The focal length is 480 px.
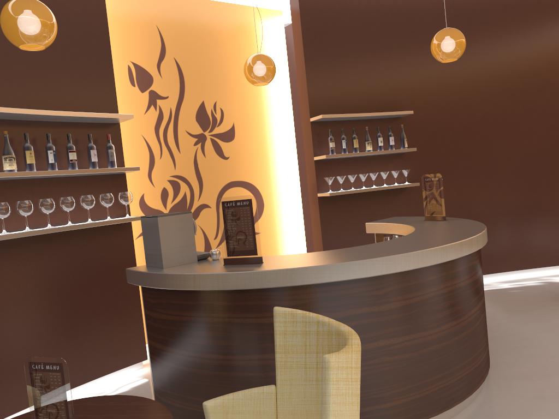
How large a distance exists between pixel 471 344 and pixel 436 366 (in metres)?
0.40

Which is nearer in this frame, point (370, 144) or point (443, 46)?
point (443, 46)

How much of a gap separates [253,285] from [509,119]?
16.7ft

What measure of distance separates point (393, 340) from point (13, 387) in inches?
108

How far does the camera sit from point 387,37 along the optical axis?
5963mm

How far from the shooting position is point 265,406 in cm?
211

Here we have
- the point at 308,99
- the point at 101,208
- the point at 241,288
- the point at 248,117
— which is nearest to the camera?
the point at 241,288

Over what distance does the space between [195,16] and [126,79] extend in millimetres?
1168

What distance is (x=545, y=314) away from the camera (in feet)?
15.8

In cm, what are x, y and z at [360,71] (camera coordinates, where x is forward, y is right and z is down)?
(584, 98, -166)

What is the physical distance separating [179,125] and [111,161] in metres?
1.52

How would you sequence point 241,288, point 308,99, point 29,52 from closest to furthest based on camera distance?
point 241,288 → point 29,52 → point 308,99

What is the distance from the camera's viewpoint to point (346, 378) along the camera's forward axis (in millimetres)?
1535

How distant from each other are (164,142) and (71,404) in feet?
12.8

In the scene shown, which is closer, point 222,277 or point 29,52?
point 222,277

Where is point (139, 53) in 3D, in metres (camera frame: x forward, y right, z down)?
(5.20, -1.50, -1.67)

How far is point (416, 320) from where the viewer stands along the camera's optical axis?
2826mm

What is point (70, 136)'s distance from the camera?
12.5 feet

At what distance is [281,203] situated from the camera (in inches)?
245

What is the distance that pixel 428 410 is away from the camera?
9.40 feet

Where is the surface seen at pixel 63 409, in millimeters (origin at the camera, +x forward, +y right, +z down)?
(1768, -789, 733)

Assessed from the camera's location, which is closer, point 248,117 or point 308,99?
point 308,99

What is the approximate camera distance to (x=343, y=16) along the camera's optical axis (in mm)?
5745
